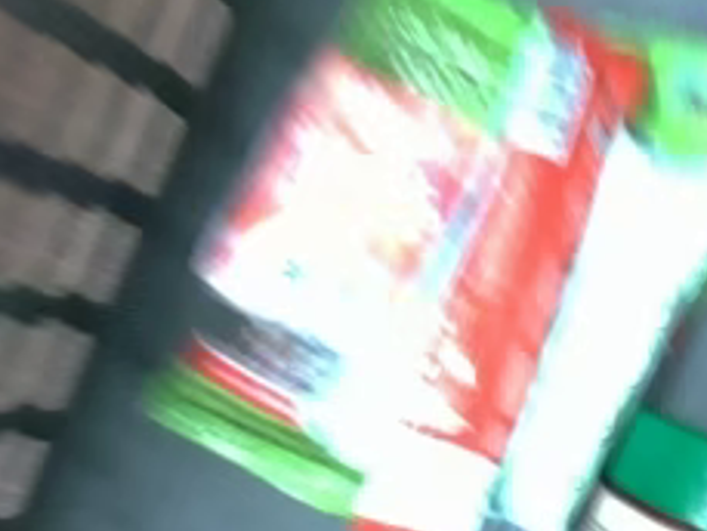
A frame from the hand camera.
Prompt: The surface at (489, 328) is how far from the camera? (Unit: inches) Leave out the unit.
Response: 10.6

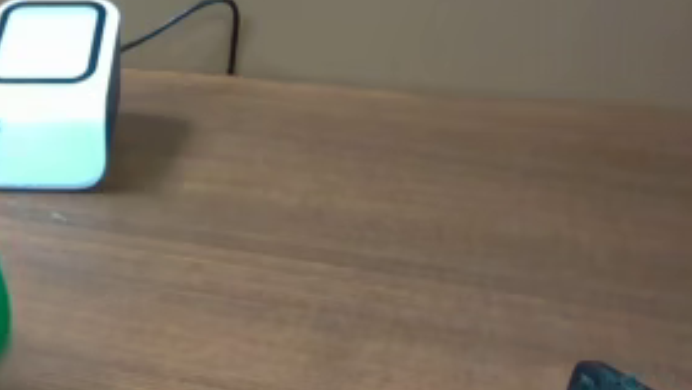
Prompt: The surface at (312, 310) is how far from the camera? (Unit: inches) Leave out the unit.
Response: 15.9

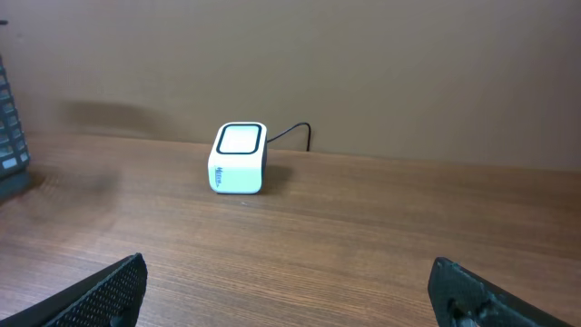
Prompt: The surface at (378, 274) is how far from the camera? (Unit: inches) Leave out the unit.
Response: 13.1

